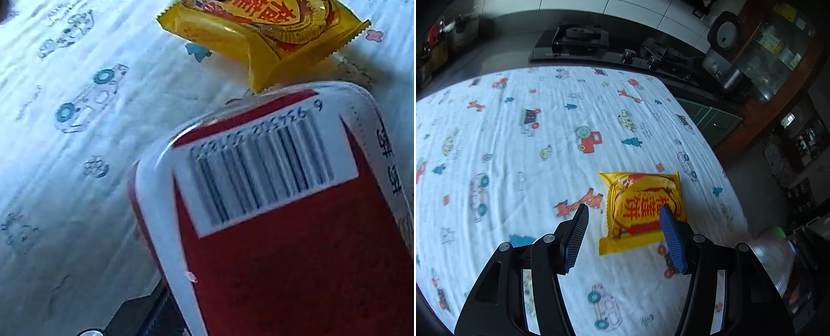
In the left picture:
**What depth would a depth sensor at the camera report for the tabletop at <0, 177>, in centimetres? Leave out the unit.**
20.8

**Estimate the camera's range to the yellow snack packet at <270, 26>. (Unit: centimetres) Leave out the unit.**
18.5

**Where along the depth axis is the plastic bottle at <310, 302>, counting from the camera, in centimetres? Leave out the unit.**
7.9

**Depth check: which is nearer the camera, the spot at <81, 299> or the spot at <361, 213>?**
spot at <361, 213>

**How far is the spot at <352, 189> from me, looking through this camera, in centimetres? Leave out the unit.**
8.0

**Between the spot at <94, 140> and the spot at <32, 331>, which is at greater depth?**
spot at <94, 140>

**the camera and the spot at <51, 252> less than 40 centimetres apart? Reply YES or NO.**
YES

**For this image, is the spot at <230, 4> less than 10 centimetres away from the camera? Reply YES or NO.**
NO

